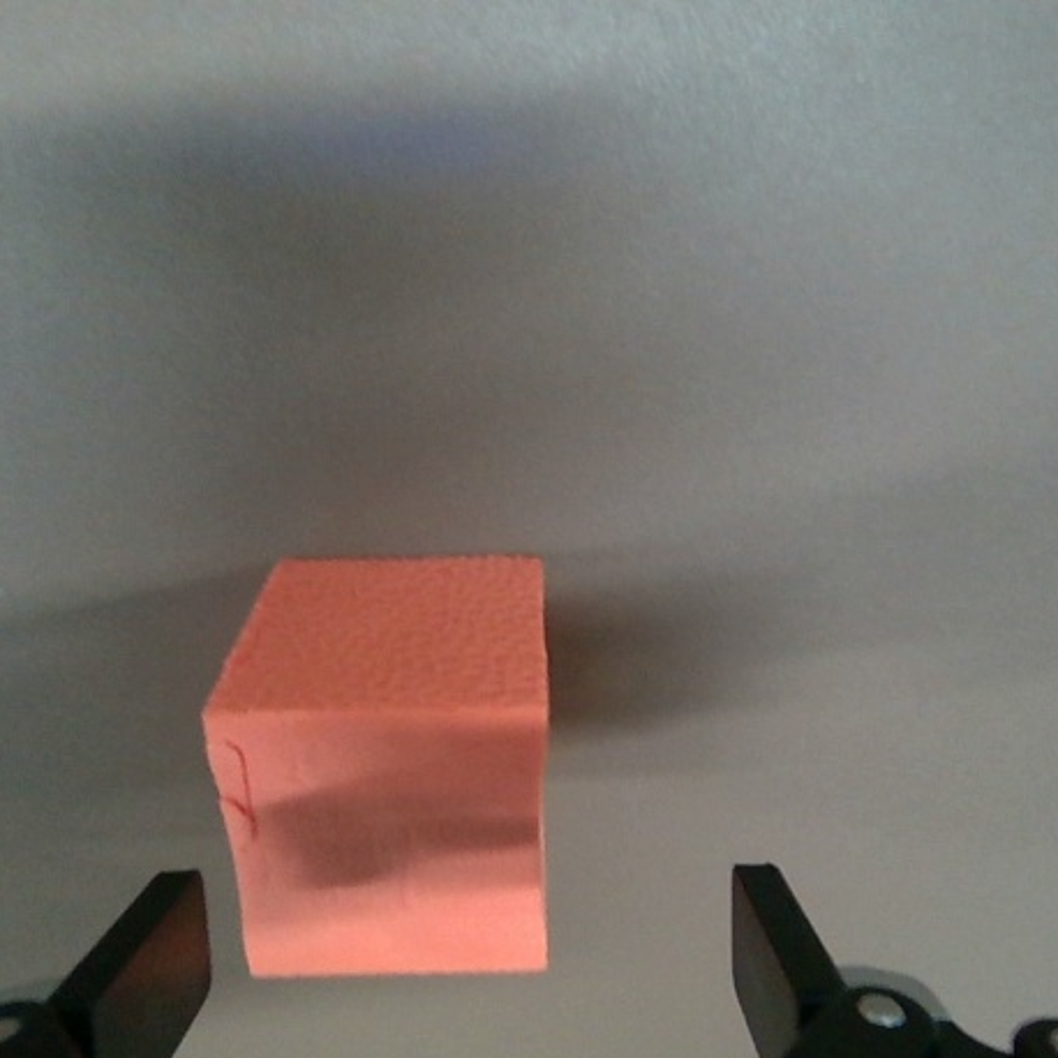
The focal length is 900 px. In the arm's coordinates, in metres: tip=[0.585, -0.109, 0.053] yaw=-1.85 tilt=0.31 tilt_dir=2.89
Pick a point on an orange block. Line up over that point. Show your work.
Orange block: at (391, 765)
Where the gripper would land: (472, 855)
Gap right in the image ≈ -0.014 m
Gap up in the image ≈ 0.021 m
Image right, in the arm's axes = (cos(yaw), sin(yaw)) = (cos(-1.85), sin(-1.85)) = (-0.276, -0.961)
Image up, in the arm's axes = (-sin(yaw), cos(yaw)) = (0.961, -0.276)
Move = gap right × image right + gap up × image up = -0.014 × (-0.276, -0.961) + 0.021 × (0.961, -0.276) = (0.024, 0.008) m
Goal = tip + move = (0.585, -0.109) + (0.024, 0.008) = (0.609, -0.101) m
Distance to move = √(0.024² + 0.008²) = 0.025 m
Lined up to begin with (within 0.02 m)? 0.025 ≥ 0.02, so no
